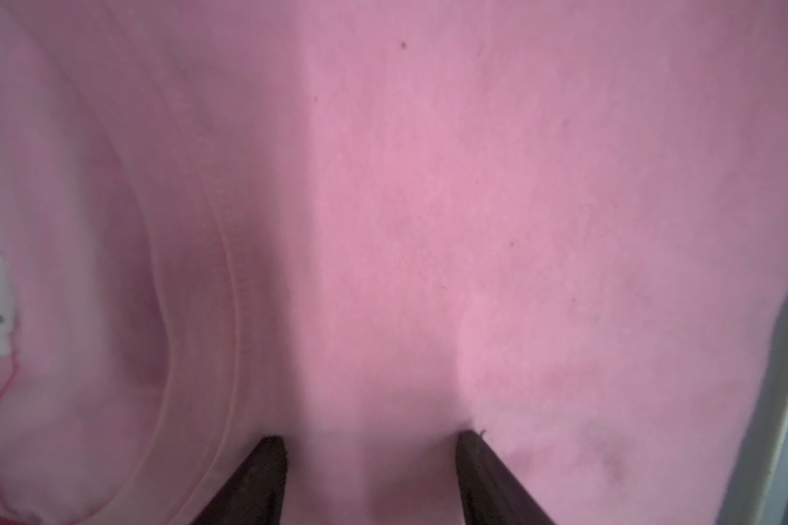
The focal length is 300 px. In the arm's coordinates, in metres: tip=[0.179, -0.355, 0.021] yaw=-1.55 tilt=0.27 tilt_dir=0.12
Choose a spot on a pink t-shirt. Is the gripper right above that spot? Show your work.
Pink t-shirt: pixel (358, 228)
Where the gripper would land: (374, 446)
Offset right in the picture ≈ -0.004 m
Offset up in the picture ≈ 0.064 m
Picture right, in the arm's axes = (cos(yaw), sin(yaw)) = (cos(-1.55), sin(-1.55)) = (0.021, -1.000)
Picture up, in the arm's axes = (-sin(yaw), cos(yaw)) = (1.000, 0.021)
Move = offset right * picture right + offset up * picture up = -0.004 * (0.021, -1.000) + 0.064 * (1.000, 0.021) = (0.064, 0.005) m
Goal = tip + move = (0.179, -0.355) + (0.064, 0.005) = (0.243, -0.350) m
Distance to move = sqrt(0.064^2 + 0.005^2) = 0.064 m
Lined up (within 0.02 m)? 0.064 >= 0.02, so no
